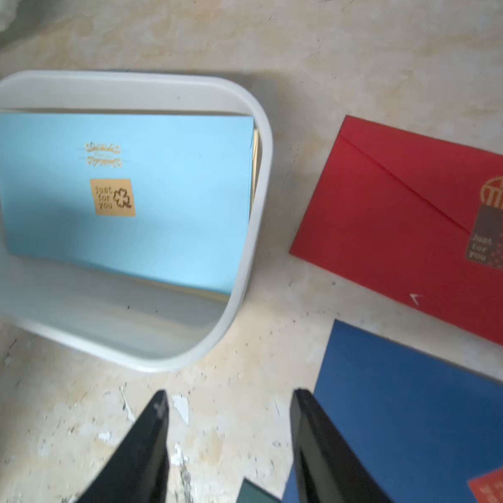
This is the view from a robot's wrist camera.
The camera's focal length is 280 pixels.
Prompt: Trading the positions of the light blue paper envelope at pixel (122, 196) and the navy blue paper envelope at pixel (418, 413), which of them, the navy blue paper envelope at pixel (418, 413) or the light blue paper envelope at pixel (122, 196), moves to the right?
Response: The light blue paper envelope.

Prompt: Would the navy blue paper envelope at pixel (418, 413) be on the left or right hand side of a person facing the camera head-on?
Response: Left.

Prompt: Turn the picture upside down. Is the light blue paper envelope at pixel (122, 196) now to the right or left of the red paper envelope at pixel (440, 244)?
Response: Right.

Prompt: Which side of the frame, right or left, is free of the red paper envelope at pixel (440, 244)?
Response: Left.

